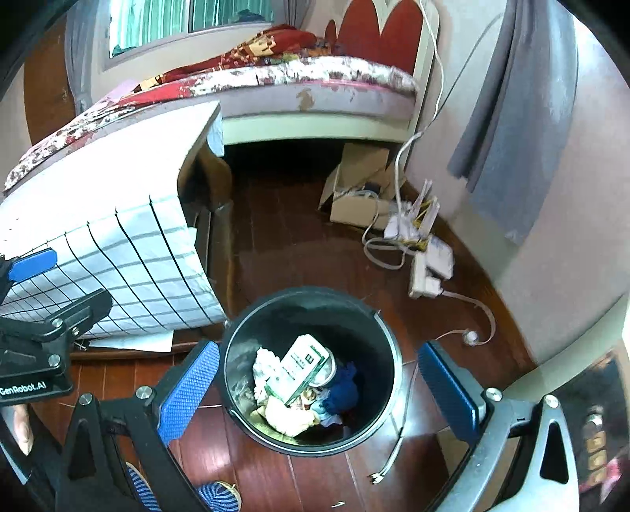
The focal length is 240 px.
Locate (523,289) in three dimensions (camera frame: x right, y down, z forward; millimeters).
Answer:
(588, 51, 505)

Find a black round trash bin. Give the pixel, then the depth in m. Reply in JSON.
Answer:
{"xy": [387, 334], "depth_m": 0.322}

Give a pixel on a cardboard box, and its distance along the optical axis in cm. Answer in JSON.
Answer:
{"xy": [356, 197], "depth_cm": 76.7}

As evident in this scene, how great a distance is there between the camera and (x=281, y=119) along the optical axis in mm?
675

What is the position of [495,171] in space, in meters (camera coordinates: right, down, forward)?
(0.383, -0.216, 0.382)

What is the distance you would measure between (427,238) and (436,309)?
0.253 m

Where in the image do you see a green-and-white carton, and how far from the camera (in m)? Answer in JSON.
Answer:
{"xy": [300, 368], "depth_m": 0.359}

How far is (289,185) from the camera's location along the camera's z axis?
99.6 cm

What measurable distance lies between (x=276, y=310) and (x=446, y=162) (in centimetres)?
78.2

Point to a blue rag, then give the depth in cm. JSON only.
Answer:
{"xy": [343, 388], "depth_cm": 39.7}

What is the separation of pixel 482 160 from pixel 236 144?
73.9 cm

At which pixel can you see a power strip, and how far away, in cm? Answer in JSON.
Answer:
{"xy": [423, 272], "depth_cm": 65.0}

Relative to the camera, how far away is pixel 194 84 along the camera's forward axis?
50.1 centimetres

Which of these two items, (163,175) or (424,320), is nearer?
(163,175)

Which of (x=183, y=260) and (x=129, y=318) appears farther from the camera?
(x=129, y=318)

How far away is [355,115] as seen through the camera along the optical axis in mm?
720

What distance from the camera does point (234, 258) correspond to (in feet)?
2.321

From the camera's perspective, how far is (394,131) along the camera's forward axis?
80.4 centimetres

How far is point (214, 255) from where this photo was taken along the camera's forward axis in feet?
1.991

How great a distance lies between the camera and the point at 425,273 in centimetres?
65.5

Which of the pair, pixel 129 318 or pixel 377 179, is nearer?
pixel 129 318

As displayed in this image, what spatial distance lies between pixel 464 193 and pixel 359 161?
1.454 ft
